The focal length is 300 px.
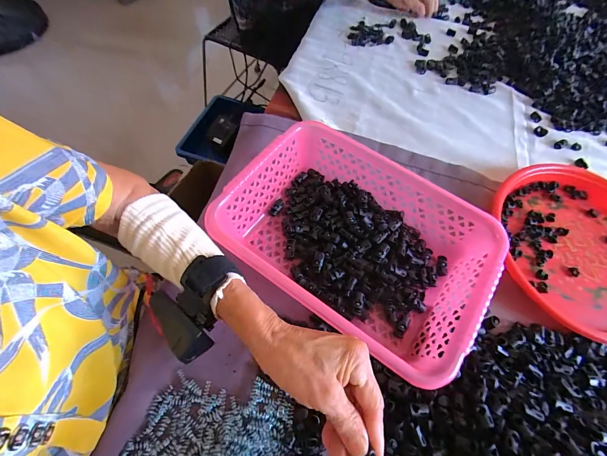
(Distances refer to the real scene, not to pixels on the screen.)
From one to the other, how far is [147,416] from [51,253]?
191 millimetres

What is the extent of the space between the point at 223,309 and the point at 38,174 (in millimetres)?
167

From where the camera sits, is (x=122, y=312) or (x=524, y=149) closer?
(x=122, y=312)

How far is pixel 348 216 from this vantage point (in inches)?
15.49

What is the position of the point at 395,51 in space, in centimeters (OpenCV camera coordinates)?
(19.4, -37.0, 63.1)

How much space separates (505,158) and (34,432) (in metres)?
0.658

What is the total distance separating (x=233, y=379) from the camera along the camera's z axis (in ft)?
1.092

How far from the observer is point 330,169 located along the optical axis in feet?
1.474

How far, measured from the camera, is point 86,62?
1.478 m

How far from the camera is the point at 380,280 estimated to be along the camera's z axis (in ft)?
1.214

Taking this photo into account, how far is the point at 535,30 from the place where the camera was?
0.613m

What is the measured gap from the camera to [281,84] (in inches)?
22.42

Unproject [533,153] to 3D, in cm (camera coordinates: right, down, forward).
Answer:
(39.6, -12.8, 51.6)

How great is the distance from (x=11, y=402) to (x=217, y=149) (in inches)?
28.43

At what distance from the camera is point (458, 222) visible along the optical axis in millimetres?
384

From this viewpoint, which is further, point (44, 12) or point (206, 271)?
point (44, 12)

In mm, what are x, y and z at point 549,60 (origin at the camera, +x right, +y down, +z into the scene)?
(484, -329, 590)

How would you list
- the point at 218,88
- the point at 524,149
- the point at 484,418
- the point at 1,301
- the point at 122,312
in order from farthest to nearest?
the point at 218,88, the point at 524,149, the point at 122,312, the point at 484,418, the point at 1,301

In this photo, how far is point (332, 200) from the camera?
420 mm

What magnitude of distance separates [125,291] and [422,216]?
1.246 feet

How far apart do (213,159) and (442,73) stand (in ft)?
1.840

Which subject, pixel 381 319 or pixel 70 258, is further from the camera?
pixel 381 319

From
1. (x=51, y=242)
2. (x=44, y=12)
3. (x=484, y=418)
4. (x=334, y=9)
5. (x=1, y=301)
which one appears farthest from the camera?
(x=44, y=12)
